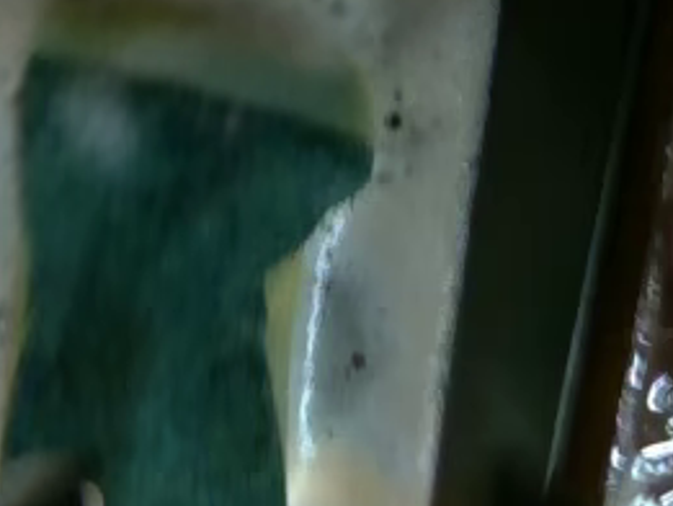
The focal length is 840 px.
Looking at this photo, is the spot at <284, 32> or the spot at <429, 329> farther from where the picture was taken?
the spot at <429, 329>
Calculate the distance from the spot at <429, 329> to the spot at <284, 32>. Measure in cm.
roughly 6.7 centimetres
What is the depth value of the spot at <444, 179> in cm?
roughly 15.9 centimetres
